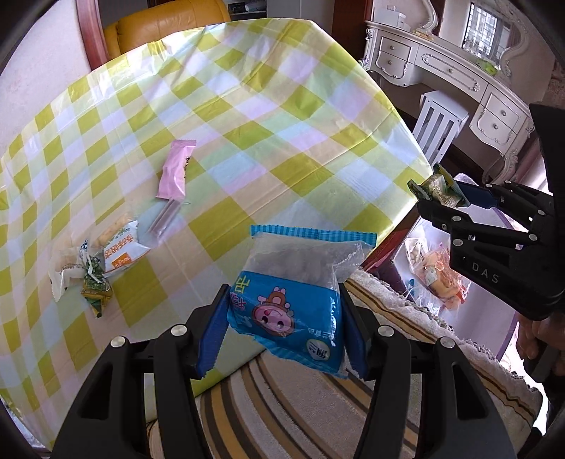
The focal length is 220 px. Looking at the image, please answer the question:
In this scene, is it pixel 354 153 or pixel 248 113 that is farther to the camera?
pixel 248 113

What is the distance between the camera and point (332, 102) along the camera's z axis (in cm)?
30.0

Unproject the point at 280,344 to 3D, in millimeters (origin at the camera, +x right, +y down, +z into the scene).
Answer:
(-1, 50, 90)

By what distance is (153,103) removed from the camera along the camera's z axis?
329mm

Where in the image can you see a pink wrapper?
(176, 170)

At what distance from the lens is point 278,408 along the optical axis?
10.5cm

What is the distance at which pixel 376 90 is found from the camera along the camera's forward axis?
0.260m

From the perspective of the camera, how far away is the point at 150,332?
157 millimetres

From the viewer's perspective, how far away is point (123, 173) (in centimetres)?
26.1

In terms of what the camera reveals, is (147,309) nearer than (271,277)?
No

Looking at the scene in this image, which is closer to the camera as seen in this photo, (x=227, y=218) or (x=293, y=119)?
(x=227, y=218)

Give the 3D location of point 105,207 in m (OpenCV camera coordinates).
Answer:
(-0.249, -0.039, 0.229)

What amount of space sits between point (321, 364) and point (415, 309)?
12.9cm

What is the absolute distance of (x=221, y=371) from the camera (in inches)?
5.80

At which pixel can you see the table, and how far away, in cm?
(318, 117), 30.8 cm

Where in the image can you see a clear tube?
[164, 219]

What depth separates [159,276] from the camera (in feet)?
0.606

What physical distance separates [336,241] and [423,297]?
251 millimetres

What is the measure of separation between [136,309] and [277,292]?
0.164 meters

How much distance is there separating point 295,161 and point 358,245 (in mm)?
178
